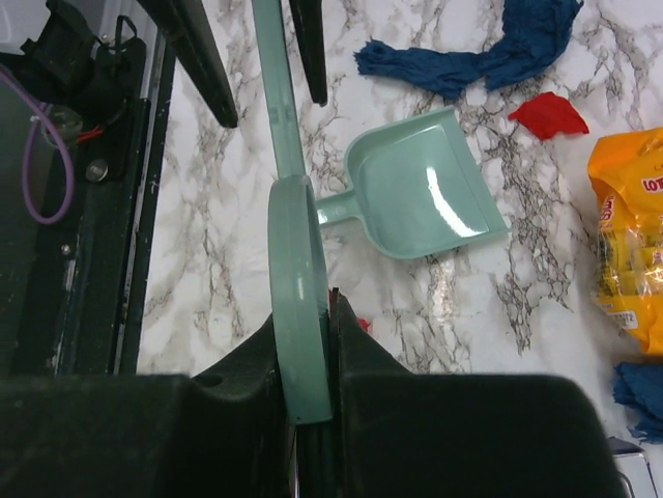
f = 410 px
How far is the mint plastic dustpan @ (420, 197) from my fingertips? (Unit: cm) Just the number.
27.9
